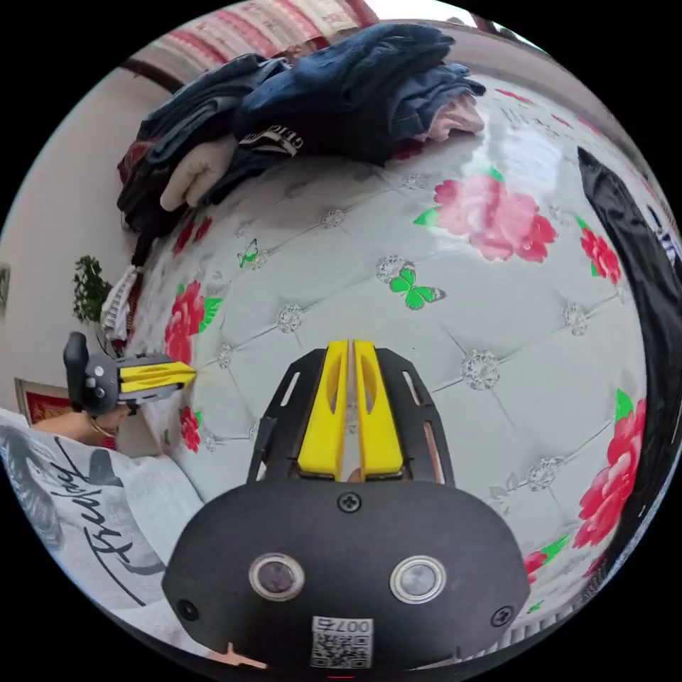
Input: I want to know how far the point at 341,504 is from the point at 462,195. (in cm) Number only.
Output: 26.8
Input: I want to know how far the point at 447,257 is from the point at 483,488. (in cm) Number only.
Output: 20.0
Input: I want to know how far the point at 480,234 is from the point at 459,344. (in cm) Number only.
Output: 11.2
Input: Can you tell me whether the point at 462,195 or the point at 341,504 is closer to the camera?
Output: point at 341,504
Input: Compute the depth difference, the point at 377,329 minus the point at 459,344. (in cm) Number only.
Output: 2.6
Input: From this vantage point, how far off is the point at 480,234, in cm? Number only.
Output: 14.4
